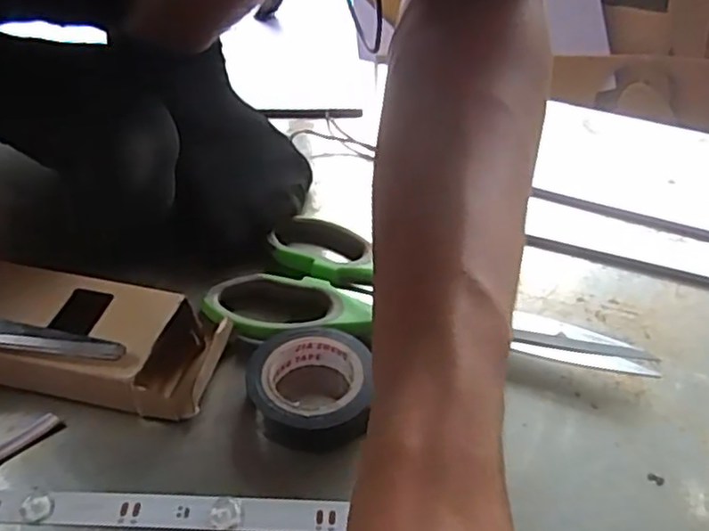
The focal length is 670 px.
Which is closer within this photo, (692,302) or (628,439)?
(628,439)

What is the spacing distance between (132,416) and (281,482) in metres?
0.08

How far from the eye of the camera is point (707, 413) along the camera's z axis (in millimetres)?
320

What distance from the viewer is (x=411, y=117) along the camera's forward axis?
0.910ft

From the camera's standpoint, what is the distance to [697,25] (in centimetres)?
102.1

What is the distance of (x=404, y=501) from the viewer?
146 mm

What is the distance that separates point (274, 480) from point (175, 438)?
0.05m

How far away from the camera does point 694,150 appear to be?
1.753 ft

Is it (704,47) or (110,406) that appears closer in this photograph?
(110,406)

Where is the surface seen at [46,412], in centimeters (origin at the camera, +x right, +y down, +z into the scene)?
(-13.9, 6.6, 30.5)

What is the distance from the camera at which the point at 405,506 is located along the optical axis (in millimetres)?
145

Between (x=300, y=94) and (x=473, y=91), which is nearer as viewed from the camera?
(x=473, y=91)

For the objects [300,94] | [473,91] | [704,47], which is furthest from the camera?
[704,47]

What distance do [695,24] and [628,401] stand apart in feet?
2.97

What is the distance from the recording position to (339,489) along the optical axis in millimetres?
283

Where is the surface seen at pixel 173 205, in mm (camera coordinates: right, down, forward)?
(-107, -35, 397)

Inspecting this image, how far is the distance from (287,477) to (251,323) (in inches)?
3.37

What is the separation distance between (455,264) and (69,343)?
195 mm

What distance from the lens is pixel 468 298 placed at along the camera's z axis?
0.19 metres

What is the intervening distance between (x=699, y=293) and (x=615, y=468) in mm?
134

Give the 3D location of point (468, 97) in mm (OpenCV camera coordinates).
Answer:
(43, -64, 256)

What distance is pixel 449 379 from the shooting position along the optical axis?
0.555 feet

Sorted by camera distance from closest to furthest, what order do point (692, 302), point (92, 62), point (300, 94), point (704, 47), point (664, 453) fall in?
point (664, 453) → point (692, 302) → point (92, 62) → point (300, 94) → point (704, 47)
